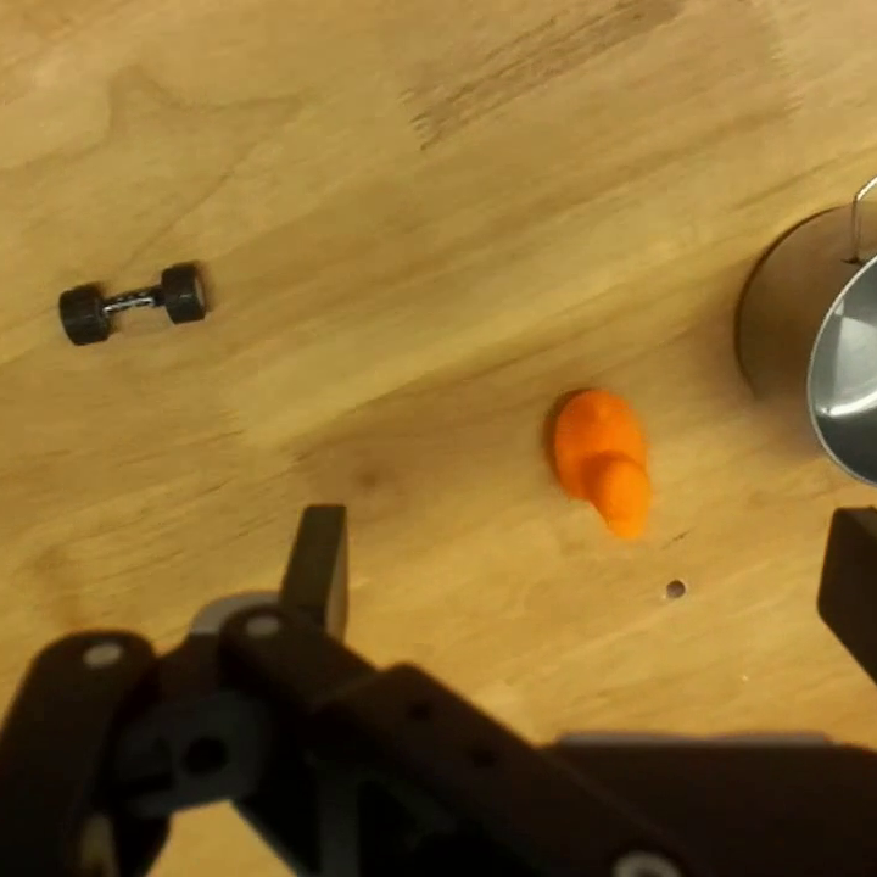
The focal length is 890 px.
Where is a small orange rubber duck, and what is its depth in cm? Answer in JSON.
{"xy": [601, 446], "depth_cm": 34.4}
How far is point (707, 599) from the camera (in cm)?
41.0
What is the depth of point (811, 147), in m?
0.34
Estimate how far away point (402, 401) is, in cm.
36.1
